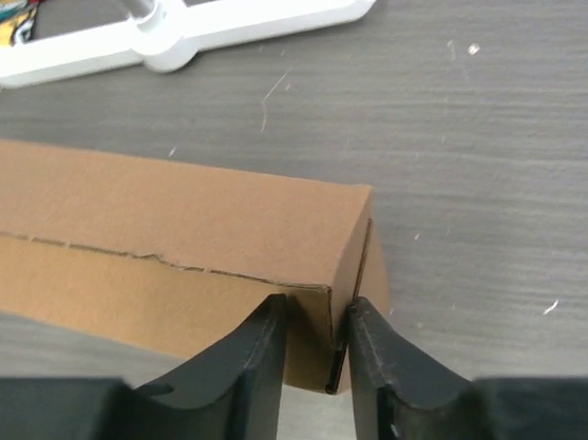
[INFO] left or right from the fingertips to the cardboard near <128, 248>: Left.
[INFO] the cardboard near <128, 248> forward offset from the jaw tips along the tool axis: 14 millimetres.
